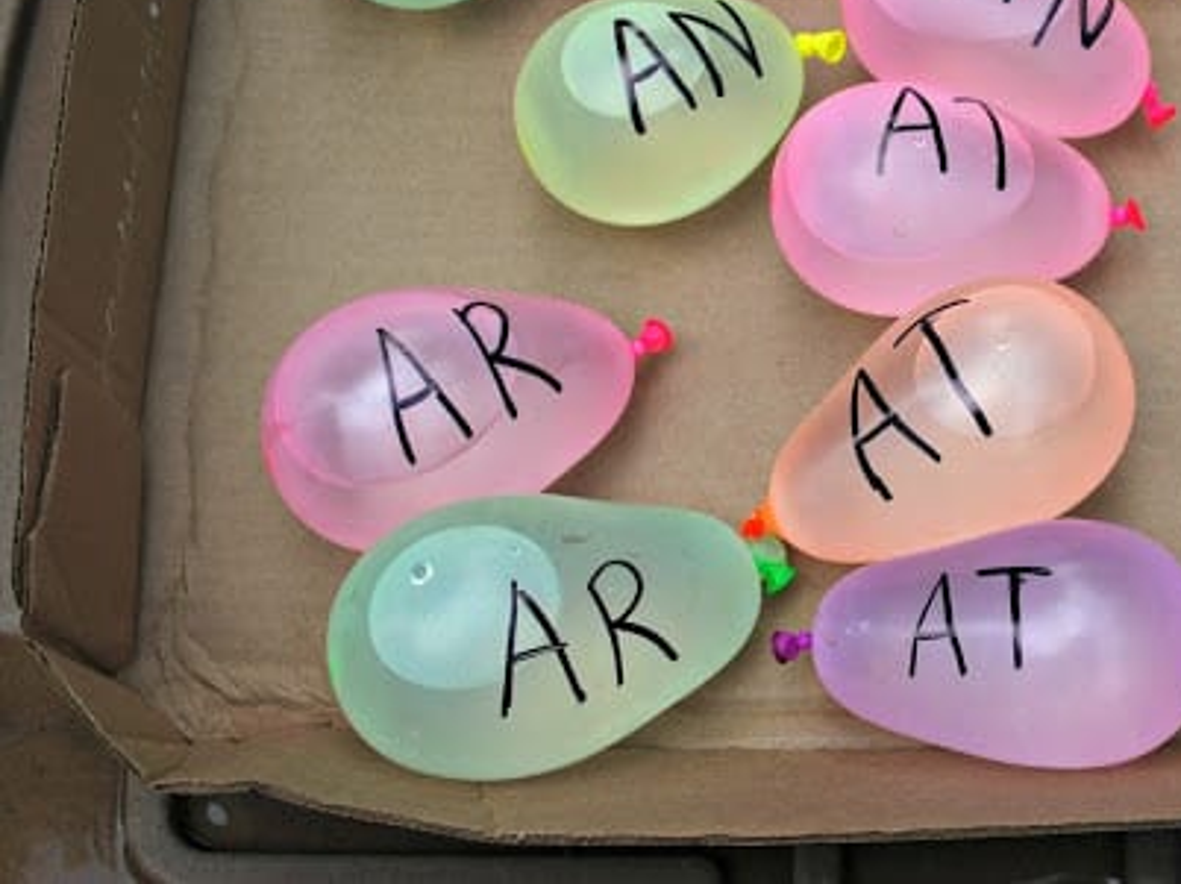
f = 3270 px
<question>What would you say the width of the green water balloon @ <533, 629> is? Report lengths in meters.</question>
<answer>About 0.062 meters, judging by the image.</answer>
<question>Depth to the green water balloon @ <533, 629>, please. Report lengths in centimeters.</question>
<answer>74.4 centimeters.</answer>
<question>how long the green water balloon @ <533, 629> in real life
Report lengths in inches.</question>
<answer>Looks like 4.0 inches.</answer>
